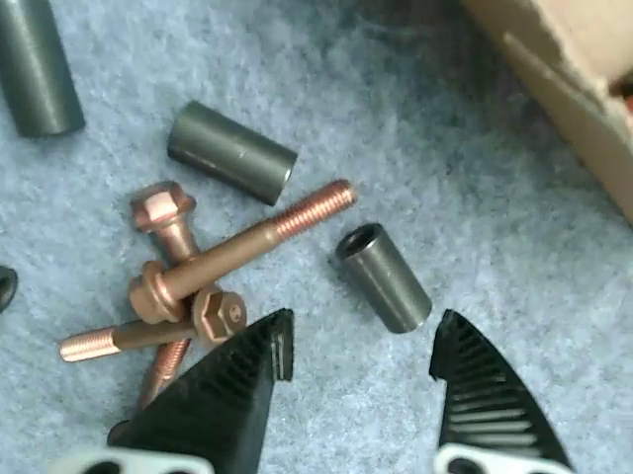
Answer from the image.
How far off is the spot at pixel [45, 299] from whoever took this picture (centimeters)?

Looks like 16.2 centimeters.

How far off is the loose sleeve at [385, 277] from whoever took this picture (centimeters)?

Looks like 13.9 centimeters.

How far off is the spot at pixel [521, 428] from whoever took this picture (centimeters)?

Looks like 8.2 centimeters.

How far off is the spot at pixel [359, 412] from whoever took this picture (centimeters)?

Looks like 18.0 centimeters.

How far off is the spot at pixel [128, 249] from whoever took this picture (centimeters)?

Looks like 15.3 centimeters.

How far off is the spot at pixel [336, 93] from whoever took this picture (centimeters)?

Looks like 13.3 centimeters.

